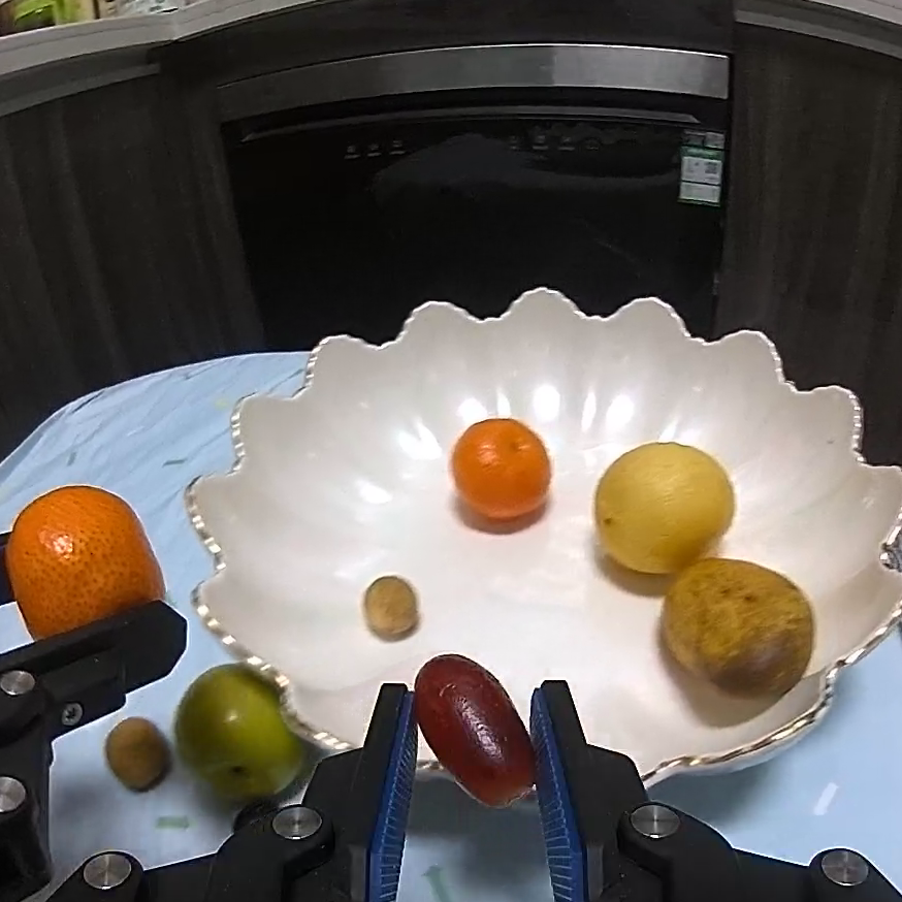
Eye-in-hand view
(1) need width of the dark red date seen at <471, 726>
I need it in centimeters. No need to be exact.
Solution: 2 centimeters
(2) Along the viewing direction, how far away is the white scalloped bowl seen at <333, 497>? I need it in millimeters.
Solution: 301 millimeters
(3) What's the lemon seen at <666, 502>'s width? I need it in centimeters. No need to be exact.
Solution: 6 centimeters
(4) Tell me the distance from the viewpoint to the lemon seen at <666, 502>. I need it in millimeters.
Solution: 233 millimeters
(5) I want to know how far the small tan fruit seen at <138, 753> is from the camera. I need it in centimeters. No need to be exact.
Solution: 21 centimeters
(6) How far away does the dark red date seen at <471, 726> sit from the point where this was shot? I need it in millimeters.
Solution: 114 millimeters
